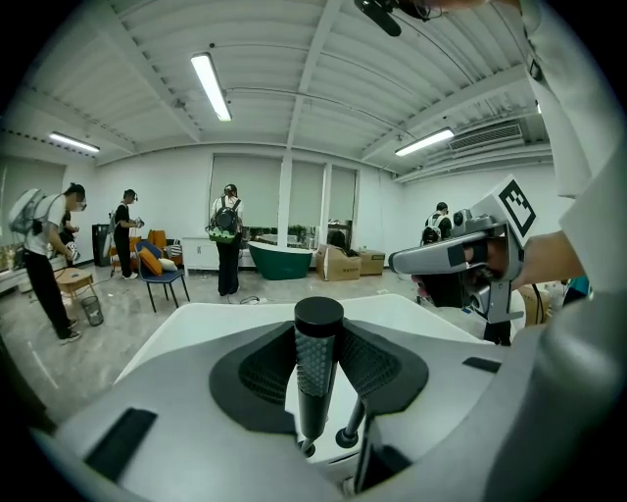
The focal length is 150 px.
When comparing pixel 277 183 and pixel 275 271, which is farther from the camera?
pixel 277 183

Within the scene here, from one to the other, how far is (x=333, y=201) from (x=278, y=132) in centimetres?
187.4

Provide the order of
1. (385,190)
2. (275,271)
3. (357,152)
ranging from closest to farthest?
1. (275,271)
2. (357,152)
3. (385,190)

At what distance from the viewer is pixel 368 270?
3050 millimetres

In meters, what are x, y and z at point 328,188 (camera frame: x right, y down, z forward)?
(0.313, -1.388, 3.203)

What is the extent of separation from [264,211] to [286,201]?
532mm

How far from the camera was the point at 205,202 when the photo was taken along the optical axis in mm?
2576

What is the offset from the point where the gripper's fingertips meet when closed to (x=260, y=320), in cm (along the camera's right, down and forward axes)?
(-32.1, 35.0, 66.0)

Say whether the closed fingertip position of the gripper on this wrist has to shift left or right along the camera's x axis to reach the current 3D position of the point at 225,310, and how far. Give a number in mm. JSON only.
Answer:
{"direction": "left", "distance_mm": 507}

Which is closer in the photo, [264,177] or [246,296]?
[246,296]

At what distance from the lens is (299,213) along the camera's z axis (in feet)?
10.593

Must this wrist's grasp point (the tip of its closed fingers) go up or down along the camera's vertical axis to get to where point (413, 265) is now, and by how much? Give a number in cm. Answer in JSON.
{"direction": "up", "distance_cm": 3.9}

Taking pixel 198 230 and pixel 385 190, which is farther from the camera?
pixel 385 190

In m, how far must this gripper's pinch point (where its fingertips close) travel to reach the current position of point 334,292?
2.257

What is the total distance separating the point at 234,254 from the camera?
5.994ft

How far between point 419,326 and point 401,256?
0.973m

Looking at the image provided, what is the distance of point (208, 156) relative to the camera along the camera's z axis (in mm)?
2397

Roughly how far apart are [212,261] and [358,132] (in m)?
3.551

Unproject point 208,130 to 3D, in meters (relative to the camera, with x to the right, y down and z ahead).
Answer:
(-2.033, -2.269, 1.988)

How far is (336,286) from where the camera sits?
98.08 inches

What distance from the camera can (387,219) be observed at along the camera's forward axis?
357.6cm

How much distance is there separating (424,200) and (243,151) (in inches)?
167.37

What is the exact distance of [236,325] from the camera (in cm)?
72.6

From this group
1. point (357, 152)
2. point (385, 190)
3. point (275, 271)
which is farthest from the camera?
point (385, 190)

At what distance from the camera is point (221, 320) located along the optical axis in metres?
0.704

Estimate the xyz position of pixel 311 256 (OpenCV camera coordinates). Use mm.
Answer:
(-72, 124, 2748)

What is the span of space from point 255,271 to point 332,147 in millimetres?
3108
